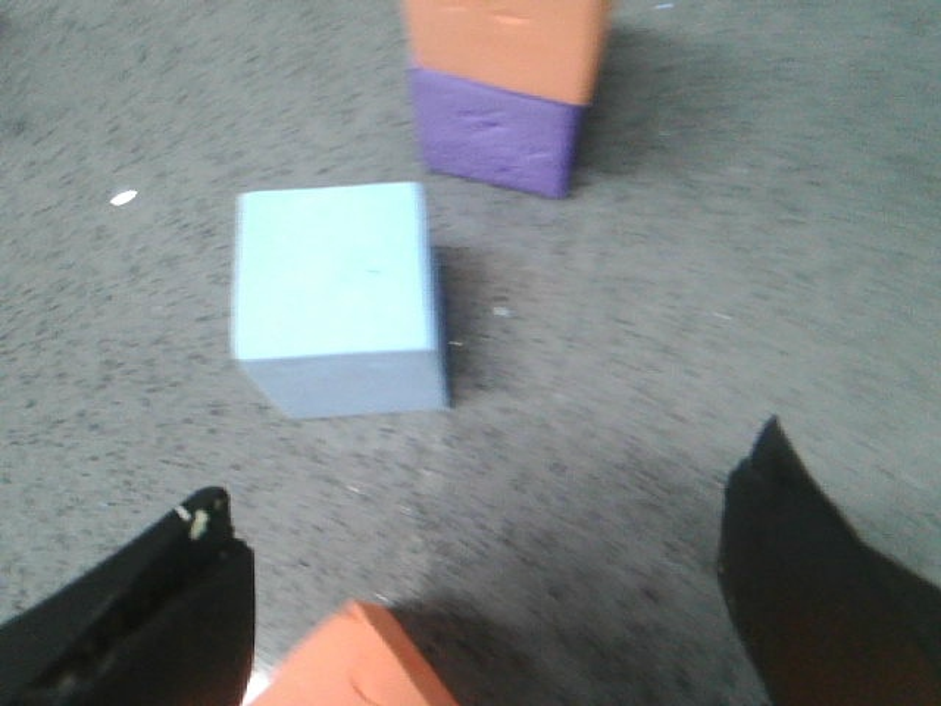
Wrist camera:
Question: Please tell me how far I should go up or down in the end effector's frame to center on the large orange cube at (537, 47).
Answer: 7.5 centimeters up

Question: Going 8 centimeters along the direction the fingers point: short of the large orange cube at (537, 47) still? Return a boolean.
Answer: True

